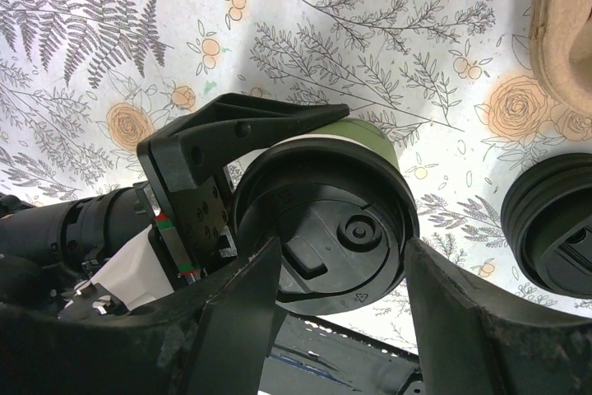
How far apart are the fingertips and the black lid @ 589,221 (cm)? No need to be exact. Leave out the unit.
Answer:
15
